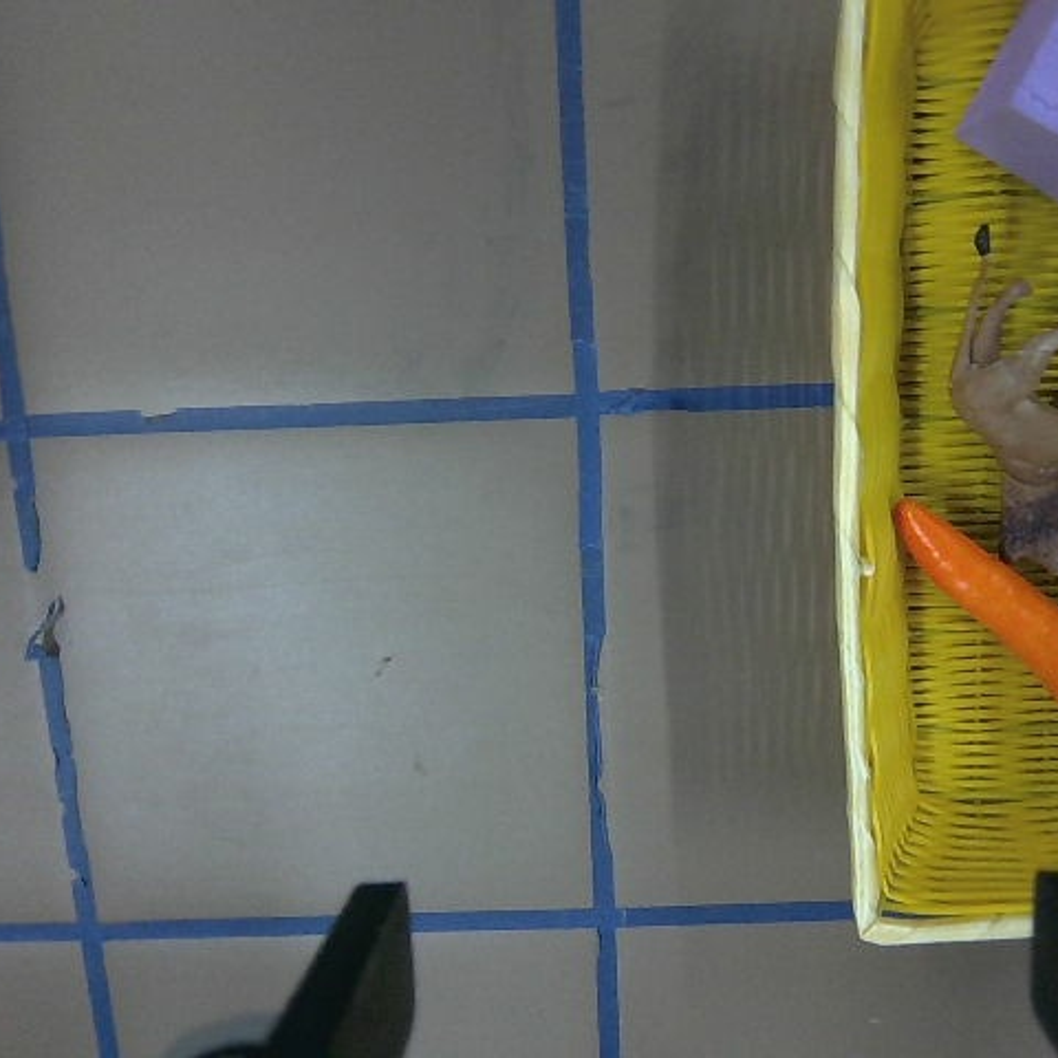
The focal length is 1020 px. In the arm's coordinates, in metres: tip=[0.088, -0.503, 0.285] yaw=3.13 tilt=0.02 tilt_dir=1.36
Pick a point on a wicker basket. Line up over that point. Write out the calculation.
Wicker basket: pixel (979, 787)
Going straight down, the gripper lands at: (675, 583)
Error right in the image ≈ 0.129 m
Error up in the image ≈ -0.092 m
Image right, in the arm's axes = (cos(yaw), sin(yaw)) = (cos(3.13), sin(3.13)) = (-1.000, 0.012)
Image up, in the arm's axes = (-sin(yaw), cos(yaw)) = (-0.012, -1.000)
Move = error right × image right + error up × image up = 0.129 × (-1.000, 0.012) + (-0.092) × (-0.012, -1.000) = (-0.128, 0.094) m
Goal = tip + move = (0.088, -0.503) + (-0.128, 0.094) = (-0.040, -0.409) m
Distance to move = √((-0.128)² + 0.094²) = 0.159 m
Already lined up (within 0.02 m)? 0.159 ≥ 0.02, so no
